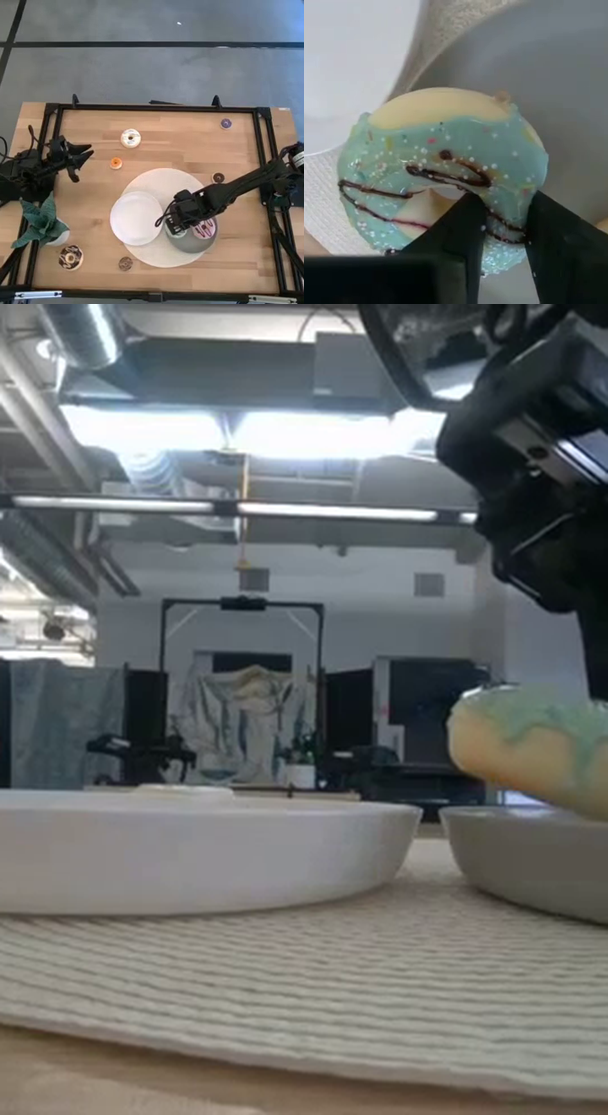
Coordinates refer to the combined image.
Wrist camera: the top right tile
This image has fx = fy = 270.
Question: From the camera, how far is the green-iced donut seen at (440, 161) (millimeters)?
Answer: Roughly 81 mm.

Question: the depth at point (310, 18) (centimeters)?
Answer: Roughly 15.3 cm.

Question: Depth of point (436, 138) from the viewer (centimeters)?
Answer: Roughly 8.0 cm.

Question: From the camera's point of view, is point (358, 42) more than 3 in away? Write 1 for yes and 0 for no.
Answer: 1

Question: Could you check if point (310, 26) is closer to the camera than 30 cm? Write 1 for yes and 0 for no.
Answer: 1

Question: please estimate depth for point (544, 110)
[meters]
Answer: Roughly 0.118 m.

